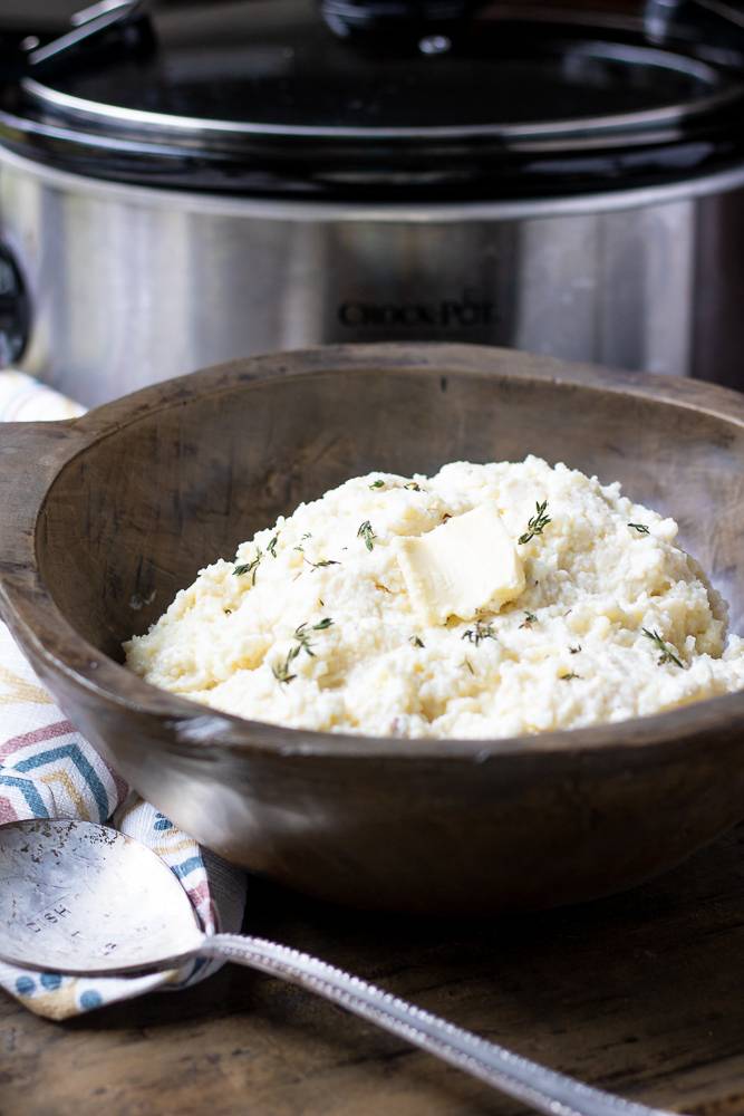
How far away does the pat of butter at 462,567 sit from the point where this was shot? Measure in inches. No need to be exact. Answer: Roughly 25 in.
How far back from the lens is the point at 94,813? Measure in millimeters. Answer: Roughly 654 mm.
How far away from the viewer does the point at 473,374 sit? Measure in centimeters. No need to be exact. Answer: Roughly 73 cm.
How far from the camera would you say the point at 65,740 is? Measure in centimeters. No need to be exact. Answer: Roughly 67 cm.
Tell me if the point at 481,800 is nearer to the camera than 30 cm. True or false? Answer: False.
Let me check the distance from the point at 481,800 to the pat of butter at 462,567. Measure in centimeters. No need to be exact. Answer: Roughly 10 cm.
